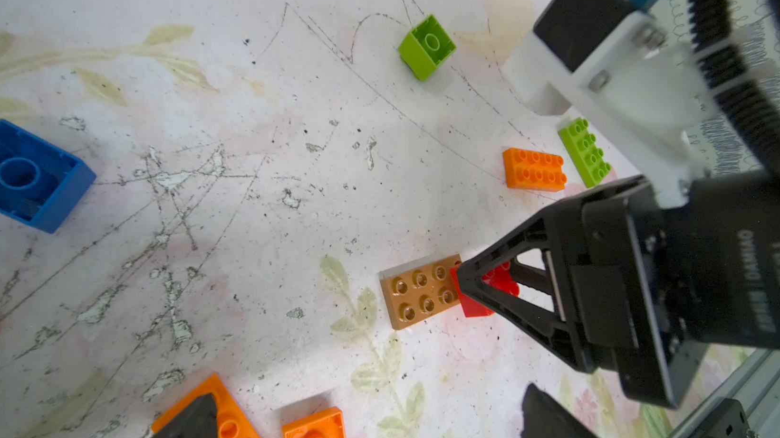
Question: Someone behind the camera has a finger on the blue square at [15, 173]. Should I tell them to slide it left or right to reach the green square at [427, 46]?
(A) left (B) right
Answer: B

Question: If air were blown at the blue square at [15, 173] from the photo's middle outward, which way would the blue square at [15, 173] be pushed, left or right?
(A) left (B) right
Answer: A

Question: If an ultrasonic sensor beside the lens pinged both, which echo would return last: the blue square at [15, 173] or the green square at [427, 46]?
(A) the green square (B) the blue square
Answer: A

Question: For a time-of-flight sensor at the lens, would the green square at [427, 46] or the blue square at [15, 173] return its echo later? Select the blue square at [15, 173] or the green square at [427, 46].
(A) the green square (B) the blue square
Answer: A

